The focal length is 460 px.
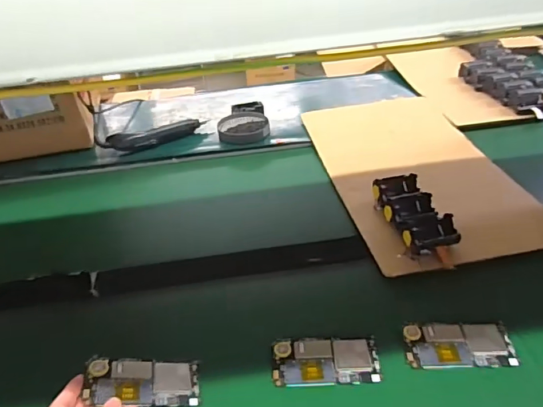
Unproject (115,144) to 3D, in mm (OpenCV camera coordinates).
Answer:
(-323, -122, 944)

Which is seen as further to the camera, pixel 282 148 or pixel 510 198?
pixel 282 148

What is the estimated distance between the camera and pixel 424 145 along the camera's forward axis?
90.2 cm

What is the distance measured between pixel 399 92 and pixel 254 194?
1.484 feet

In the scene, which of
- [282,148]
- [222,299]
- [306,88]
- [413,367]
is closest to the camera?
[413,367]

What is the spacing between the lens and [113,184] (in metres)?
1.021

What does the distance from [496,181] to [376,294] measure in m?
0.320

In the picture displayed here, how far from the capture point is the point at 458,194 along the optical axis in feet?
2.566

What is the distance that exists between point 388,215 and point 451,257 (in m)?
0.117

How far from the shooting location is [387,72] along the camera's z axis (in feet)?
4.141

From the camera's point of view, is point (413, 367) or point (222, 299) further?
point (222, 299)

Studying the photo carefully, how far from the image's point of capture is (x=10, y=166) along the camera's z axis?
95.0cm

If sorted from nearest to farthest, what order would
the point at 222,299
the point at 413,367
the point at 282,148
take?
the point at 413,367 → the point at 222,299 → the point at 282,148

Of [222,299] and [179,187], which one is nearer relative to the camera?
[222,299]

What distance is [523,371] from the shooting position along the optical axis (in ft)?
1.715

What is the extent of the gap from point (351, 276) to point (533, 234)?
0.279 meters

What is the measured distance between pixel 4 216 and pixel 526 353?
0.988m

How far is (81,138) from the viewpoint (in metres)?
0.947

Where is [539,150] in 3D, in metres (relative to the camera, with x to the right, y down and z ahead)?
(0.559, -0.110, 0.970)

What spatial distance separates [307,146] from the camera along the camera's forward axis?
38.10 inches

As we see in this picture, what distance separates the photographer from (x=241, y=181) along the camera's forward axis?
3.283 ft

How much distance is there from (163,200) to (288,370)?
603 millimetres

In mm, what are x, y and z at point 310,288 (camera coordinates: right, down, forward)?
(58, 127, 684)
